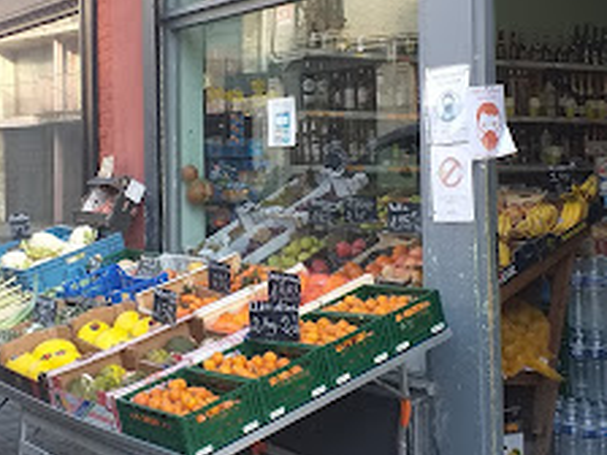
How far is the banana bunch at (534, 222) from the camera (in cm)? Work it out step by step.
Opposite edges: (517, 223), (557, 223)
Physical span ~ 19.8 cm
Span in the image = 557 - 517 = 40 px
Focal length ~ 1040 px
Depth = focal length * physical span / span in the image = 1040 * 19.8 / 40 = 514.8 cm
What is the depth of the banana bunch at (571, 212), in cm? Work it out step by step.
Opposite edges: (569, 195), (569, 232)
Physical span ~ 19.0 cm
Span in the image = 232 - 195 = 37 px
Depth = focal length * physical span / span in the image = 1040 * 19.0 / 37 = 534.1 cm
